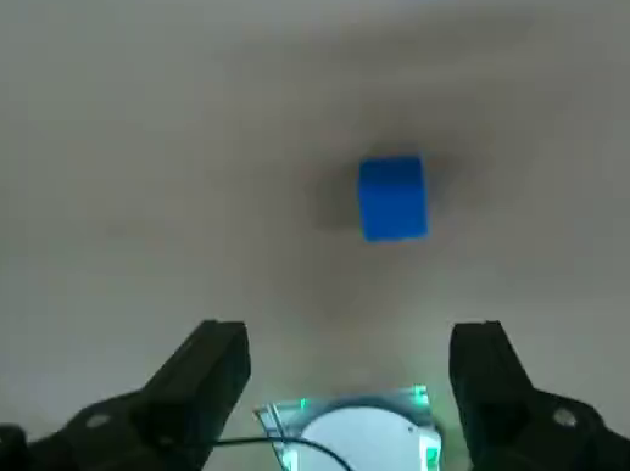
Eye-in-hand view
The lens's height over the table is 349 mm.
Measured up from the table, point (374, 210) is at 52 mm.
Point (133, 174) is 0 mm above the table.
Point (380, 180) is 39 mm above the table.
